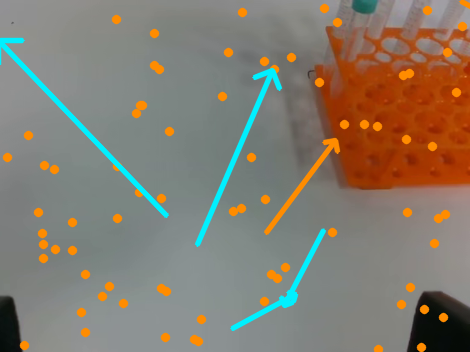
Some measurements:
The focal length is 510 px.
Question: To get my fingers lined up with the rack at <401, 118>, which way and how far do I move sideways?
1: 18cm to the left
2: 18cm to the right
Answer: 2

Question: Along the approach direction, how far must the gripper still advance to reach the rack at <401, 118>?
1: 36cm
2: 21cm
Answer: 1

